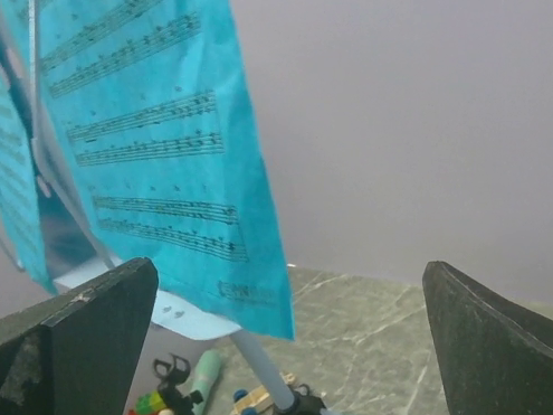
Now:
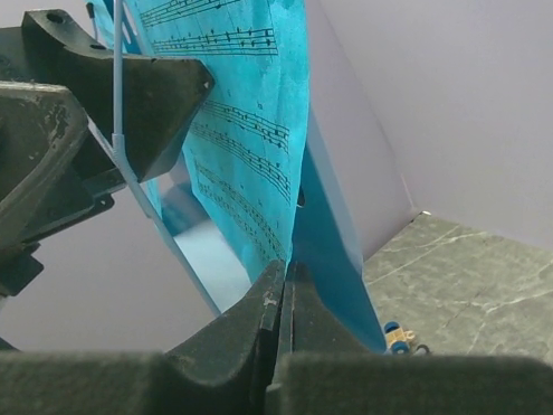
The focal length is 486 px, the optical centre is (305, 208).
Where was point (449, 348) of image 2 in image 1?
[328, 382]
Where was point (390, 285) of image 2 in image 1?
[265, 336]
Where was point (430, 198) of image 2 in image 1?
[298, 252]
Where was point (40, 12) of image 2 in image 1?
moved
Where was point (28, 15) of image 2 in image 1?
moved
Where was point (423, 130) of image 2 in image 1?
[281, 186]
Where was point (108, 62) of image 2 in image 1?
moved
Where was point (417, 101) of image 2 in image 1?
[273, 160]
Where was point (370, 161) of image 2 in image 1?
hidden
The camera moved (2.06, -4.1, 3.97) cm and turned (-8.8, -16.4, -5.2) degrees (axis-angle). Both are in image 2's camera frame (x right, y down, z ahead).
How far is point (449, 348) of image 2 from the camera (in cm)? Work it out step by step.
In image 1: (328, 382)
Lens distortion: small
Without the rotation = (328, 382) rotated by (8.8, 16.4, 5.2) degrees = (456, 316)
Shift in y = 316 - 348 = -32 px
Pixels from centre = 316 - 208 = 108 px
Depth = (focal length * move down - pixels from centre * move ahead) / shift = (486 * (-4.1) - 108 * 3.97) / (-32) = (-1992.6 - 428.76) / (-32) = -2421.36 / (-32) = 75.7 cm
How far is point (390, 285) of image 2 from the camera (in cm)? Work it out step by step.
In image 1: (265, 336)
Lens distortion: small
Without the rotation = (265, 336) rotated by (8.8, 16.4, 5.2) degrees = (397, 262)
Shift in y = 262 - 285 = -23 px
Pixels from centre = 262 - 208 = 54 px
Depth = (focal length * move down - pixels from centre * move ahead) / shift = (486 * (-4.1) - 54 * 3.97) / (-23) = (-1992.6 - 214.38) / (-23) = -2206.98 / (-23) = 96.0 cm
